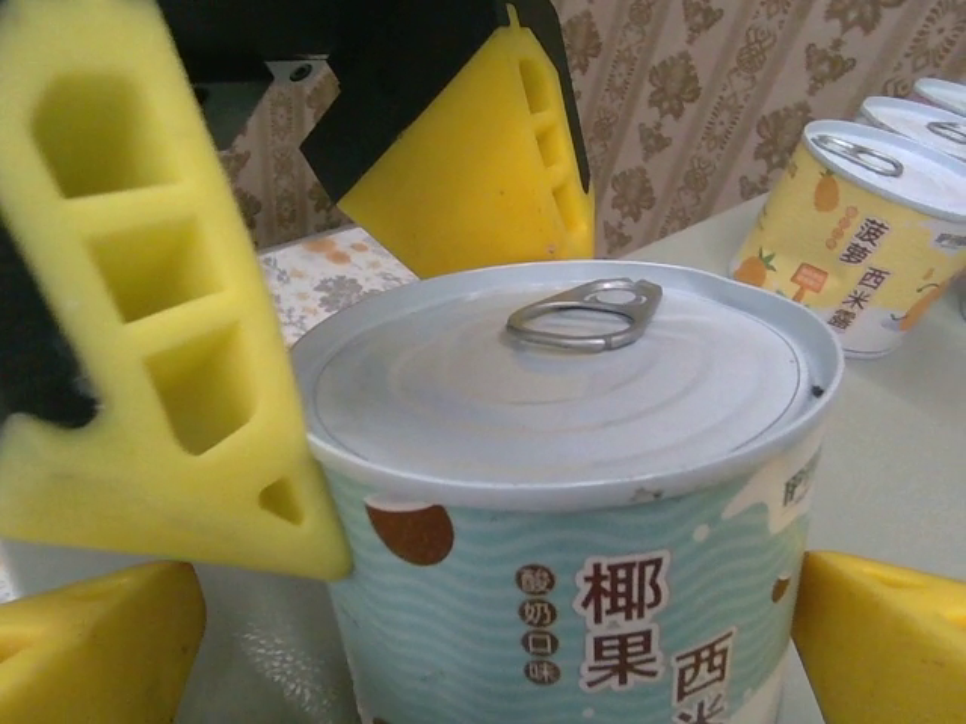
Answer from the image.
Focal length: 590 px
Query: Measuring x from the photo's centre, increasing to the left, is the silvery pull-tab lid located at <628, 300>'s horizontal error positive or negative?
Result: Negative.
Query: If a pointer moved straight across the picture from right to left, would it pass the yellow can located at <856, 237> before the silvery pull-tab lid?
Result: Yes.
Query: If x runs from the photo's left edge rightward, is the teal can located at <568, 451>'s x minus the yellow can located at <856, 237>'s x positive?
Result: No.
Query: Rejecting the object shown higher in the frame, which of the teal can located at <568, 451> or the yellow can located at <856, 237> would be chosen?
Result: The teal can.
